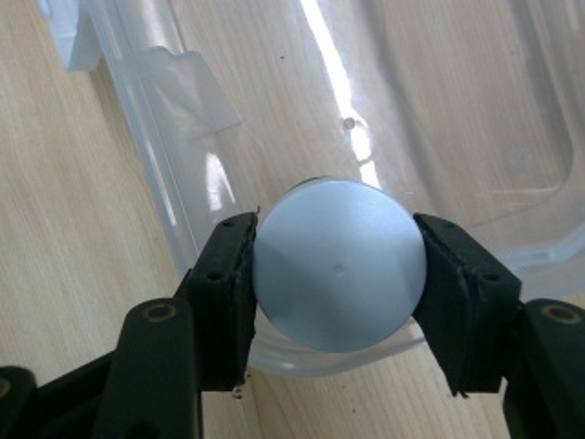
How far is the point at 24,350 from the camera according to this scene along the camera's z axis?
0.705 feet

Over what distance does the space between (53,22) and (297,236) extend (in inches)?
5.34

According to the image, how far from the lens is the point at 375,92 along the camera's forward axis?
20.6 cm

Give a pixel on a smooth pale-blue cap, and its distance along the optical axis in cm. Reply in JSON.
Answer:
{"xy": [337, 275], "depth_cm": 8.8}

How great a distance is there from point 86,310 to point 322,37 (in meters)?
0.190

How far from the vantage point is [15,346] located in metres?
0.215

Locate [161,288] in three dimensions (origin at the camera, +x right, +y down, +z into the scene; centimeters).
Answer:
(-6.9, 3.6, 21.2)

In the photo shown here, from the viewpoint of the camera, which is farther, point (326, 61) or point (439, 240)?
point (326, 61)

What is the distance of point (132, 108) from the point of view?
0.686 ft

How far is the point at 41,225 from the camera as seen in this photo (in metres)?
0.213

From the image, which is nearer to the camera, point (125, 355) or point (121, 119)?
point (125, 355)

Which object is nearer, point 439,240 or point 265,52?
point 439,240

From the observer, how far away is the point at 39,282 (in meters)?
0.214

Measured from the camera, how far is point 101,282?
0.698 feet

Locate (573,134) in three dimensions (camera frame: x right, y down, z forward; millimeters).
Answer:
(148, -45, 205)

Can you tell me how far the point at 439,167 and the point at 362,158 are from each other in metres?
0.041

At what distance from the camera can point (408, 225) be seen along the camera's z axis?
0.293 ft

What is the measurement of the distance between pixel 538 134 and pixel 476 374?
0.178 metres
